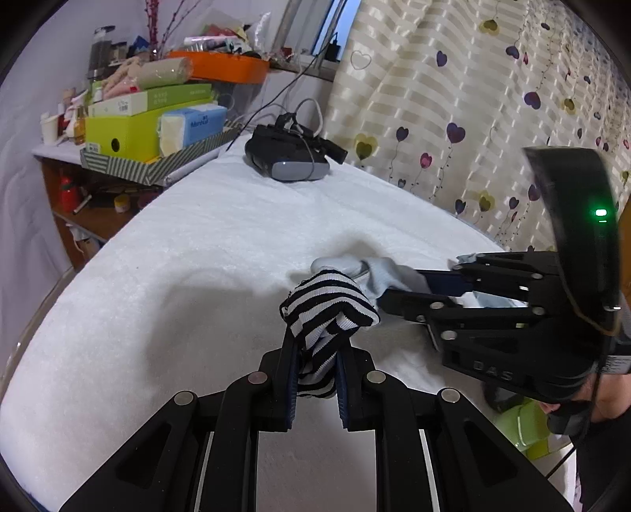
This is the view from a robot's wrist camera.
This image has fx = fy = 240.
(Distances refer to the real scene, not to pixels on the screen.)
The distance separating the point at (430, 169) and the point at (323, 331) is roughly 74 centimetres.
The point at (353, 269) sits 15 centimetres from the camera.
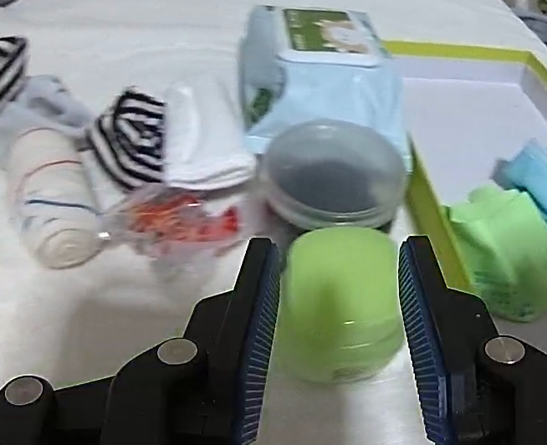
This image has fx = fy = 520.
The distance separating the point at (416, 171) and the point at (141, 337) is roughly 17 centimetres.
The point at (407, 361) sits 24 centimetres from the camera.
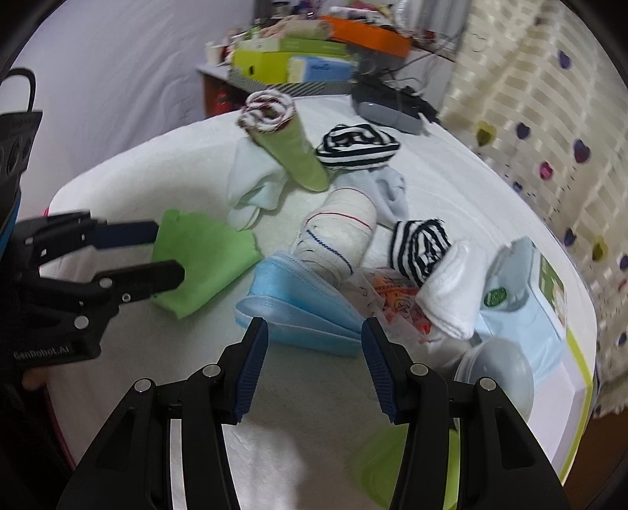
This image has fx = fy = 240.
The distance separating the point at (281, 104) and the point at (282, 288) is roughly 13 centimetres.
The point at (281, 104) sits 14 centimetres from the camera.
